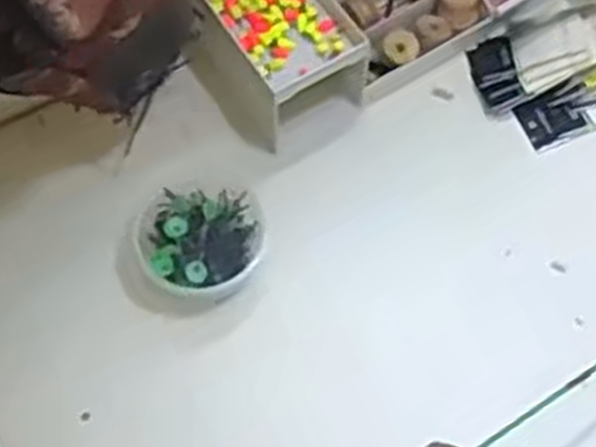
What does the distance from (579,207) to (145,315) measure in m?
0.372

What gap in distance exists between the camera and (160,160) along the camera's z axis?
34.09 inches

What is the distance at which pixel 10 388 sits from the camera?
0.801 m

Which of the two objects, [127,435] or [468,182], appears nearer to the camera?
[127,435]

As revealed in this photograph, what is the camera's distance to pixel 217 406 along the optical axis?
0.833 meters

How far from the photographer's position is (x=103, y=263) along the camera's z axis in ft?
2.759

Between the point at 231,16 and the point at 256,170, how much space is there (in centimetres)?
13.1

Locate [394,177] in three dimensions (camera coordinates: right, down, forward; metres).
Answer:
(0.082, -0.039, 0.888)

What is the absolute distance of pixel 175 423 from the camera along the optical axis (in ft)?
2.684

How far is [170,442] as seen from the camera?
814 mm

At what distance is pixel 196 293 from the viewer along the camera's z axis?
2.640 ft

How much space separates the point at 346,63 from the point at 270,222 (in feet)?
0.481

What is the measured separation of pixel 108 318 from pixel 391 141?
0.276m

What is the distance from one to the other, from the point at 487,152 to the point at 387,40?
0.423 feet

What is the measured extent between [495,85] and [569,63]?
0.066 metres

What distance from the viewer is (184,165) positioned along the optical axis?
867 mm

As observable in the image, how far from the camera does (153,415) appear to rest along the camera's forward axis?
31.97 inches

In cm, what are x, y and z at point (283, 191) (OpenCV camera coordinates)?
(-1.2, -2.7, 88.4)

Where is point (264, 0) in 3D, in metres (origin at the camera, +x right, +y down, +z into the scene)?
(-0.027, -0.181, 0.851)
